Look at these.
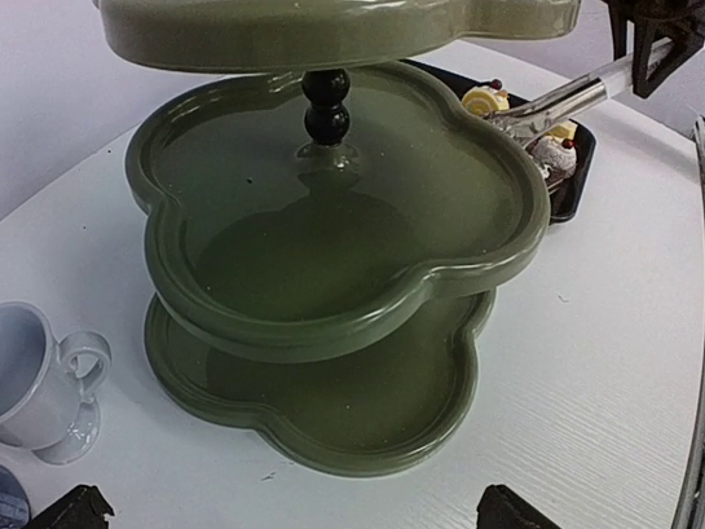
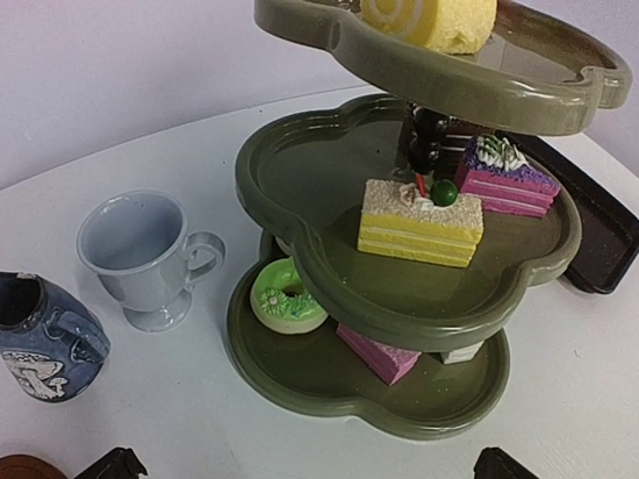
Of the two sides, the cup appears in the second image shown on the left.
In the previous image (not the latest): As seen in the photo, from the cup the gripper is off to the right.
